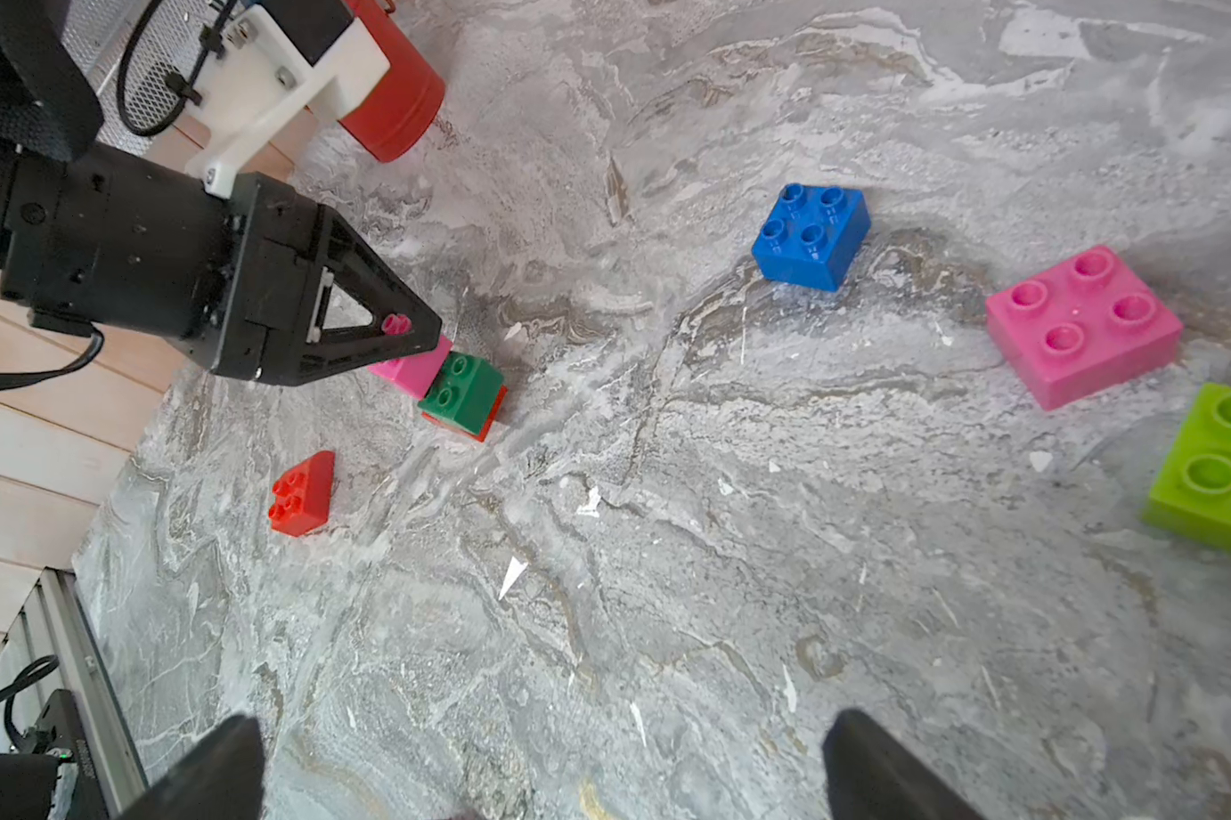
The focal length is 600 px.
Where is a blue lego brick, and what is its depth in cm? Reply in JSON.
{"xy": [811, 235], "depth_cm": 23.3}
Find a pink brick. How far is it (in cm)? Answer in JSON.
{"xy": [1078, 324], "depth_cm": 17.1}
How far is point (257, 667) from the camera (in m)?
0.368
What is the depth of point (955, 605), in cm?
17.9
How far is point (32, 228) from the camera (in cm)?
17.5
